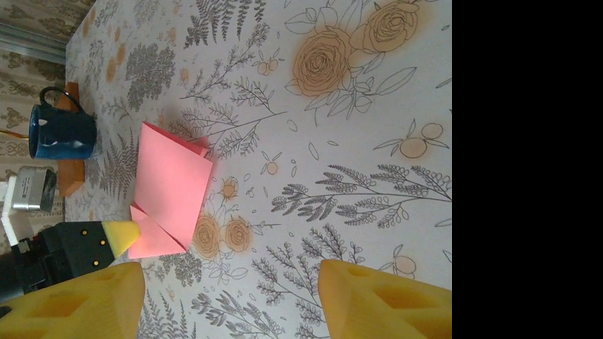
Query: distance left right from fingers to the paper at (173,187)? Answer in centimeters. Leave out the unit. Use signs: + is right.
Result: -5.4
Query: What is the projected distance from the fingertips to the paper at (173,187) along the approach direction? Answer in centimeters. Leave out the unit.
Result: 17.0
